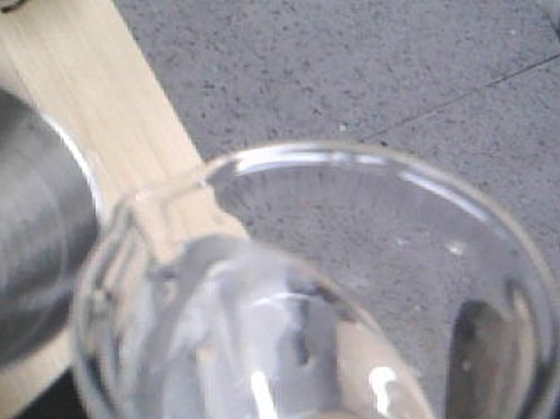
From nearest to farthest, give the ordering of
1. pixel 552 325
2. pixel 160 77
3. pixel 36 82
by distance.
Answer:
pixel 552 325 → pixel 36 82 → pixel 160 77

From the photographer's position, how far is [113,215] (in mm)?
101

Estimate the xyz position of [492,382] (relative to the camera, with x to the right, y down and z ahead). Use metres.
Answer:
(0.025, 0.021, 0.100)

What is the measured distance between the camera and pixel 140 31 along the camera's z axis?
322 mm

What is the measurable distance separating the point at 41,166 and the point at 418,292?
6.1cm

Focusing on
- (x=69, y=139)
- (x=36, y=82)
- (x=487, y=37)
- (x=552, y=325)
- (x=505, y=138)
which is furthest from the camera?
(x=487, y=37)

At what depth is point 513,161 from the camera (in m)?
0.43

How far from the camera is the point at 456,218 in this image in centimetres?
9.7

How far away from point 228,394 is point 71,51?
0.618 feet

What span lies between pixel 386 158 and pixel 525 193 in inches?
13.73

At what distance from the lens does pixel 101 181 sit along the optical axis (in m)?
0.26

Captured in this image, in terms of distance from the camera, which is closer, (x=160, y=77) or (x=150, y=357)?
(x=150, y=357)

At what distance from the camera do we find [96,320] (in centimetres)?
9.5

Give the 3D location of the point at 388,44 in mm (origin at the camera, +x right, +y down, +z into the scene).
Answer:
(55, -84, 412)

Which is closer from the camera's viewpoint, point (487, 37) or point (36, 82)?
point (36, 82)

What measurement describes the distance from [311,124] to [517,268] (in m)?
0.27

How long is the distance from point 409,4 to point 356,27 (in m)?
0.05

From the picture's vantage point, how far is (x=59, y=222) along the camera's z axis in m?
0.13

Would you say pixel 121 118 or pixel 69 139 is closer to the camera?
pixel 69 139

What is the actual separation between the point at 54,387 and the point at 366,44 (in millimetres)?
330

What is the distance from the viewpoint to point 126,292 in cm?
9.9

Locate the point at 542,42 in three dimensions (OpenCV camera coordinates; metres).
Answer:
(0.165, -0.105, 0.505)

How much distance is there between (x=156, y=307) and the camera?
0.10 metres
